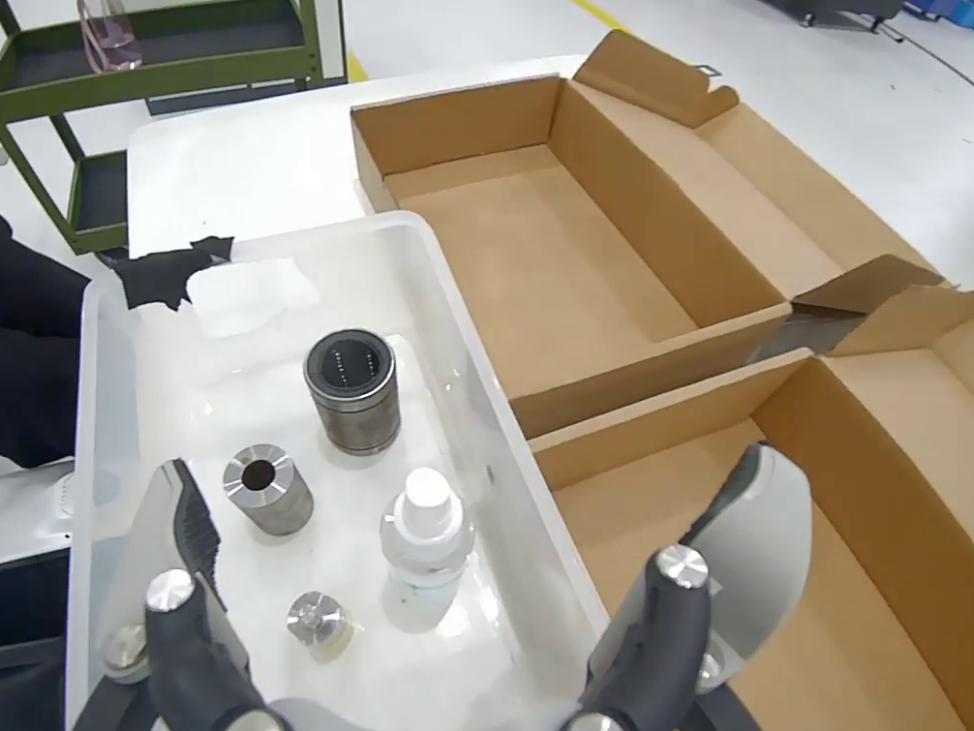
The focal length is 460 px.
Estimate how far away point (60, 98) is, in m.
0.805
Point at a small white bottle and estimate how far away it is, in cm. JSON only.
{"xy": [422, 548], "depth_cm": 17.0}
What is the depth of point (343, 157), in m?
0.467
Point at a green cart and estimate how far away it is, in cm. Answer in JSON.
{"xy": [131, 37], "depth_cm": 88.7}
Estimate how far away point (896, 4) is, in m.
2.016
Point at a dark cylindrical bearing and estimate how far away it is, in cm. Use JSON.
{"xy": [351, 391], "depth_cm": 25.1}
